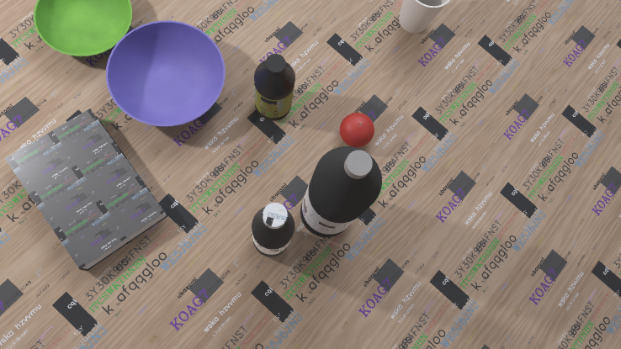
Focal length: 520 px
The bowl seen at <82, 14> or the bottle seen at <340, 191>, which one's closer? Use a full sentence. -> Of the bottle seen at <340, 191> and the bowl seen at <82, 14>, the camera is closer to the bottle.
For this image, determine the depth of the book seen at <86, 189>. [millimetres] No need to be exact. Use a full sentence. -> Measured from the camera, the book seen at <86, 189> is 819 mm away.
Please tell me the depth of pixel <188, 63> as seen from the camera. [millimetres] No need to be exact. Use a full sentence. -> From the viewpoint of this photo, pixel <188, 63> is 918 mm away.
What's the spatial distance between the bowl seen at <82, 14> and the bottle seen at <340, 191>, in millimetres? No need to be exact. Use a full sentence. -> distance from the bowl seen at <82, 14> to the bottle seen at <340, 191> is roughly 611 mm
How much distance separates the camera from pixel <135, 171>, in millimetres? No need to be exact. Use a full sentence. -> From the look of it, pixel <135, 171> is 833 mm from the camera.
Depth to pixel <182, 50>, please. [millimetres] No need to be exact. Use a full sentence. -> The image puts pixel <182, 50> at a depth of 913 mm.
Are the camera and pixel <96, 12> more than 2000 mm apart? -> no
distance from pixel <96, 12> to the book seen at <86, 189>, in millimetres? No need to be exact. Use a full sentence. -> The segment joining pixel <96, 12> and the book seen at <86, 189> has a length of 330 mm.
